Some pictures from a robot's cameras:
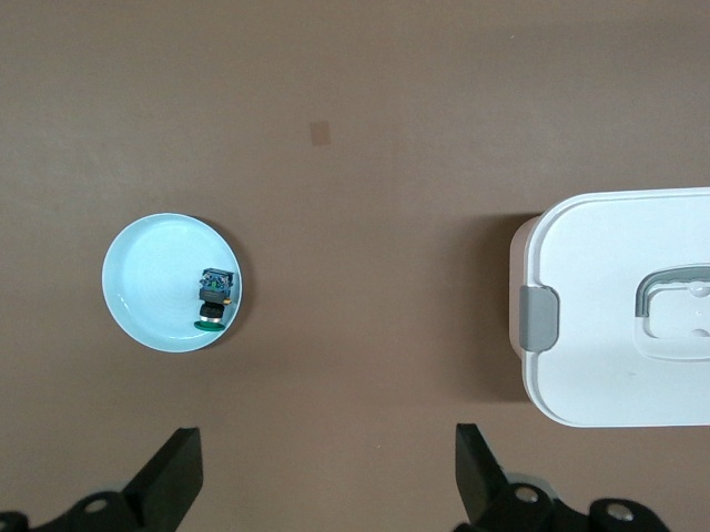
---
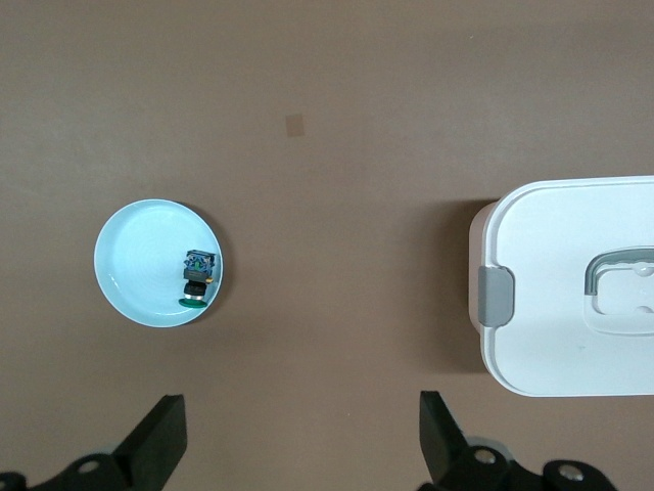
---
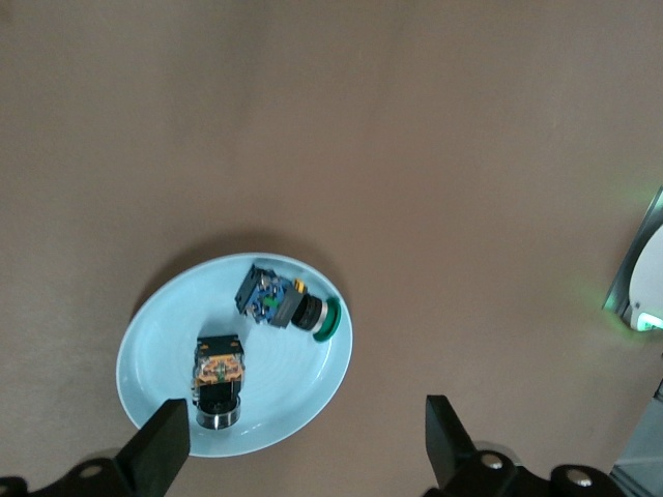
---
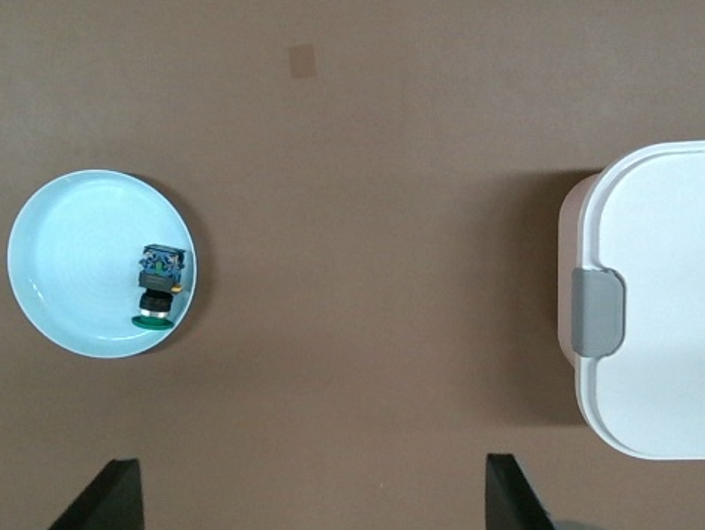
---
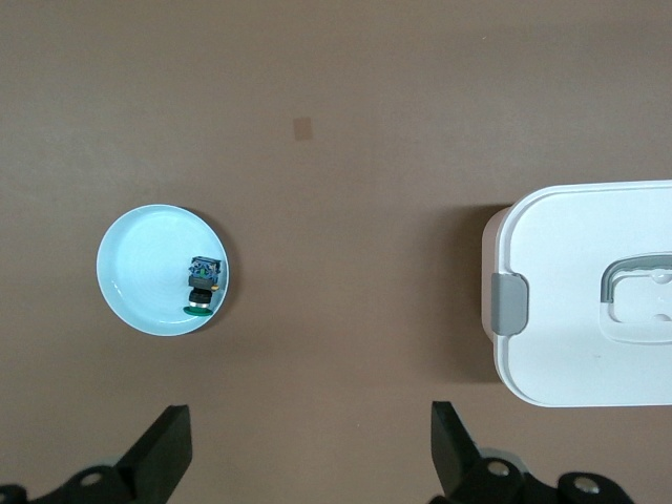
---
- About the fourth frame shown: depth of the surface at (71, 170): 566 millimetres
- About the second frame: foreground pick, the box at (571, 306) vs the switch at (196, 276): The box
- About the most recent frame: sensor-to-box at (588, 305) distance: 418 millimetres
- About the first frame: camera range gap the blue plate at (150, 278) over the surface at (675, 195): 184 millimetres
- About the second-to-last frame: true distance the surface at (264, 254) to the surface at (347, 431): 200 millimetres
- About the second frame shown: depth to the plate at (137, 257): 578 millimetres
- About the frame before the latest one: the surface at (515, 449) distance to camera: 598 millimetres
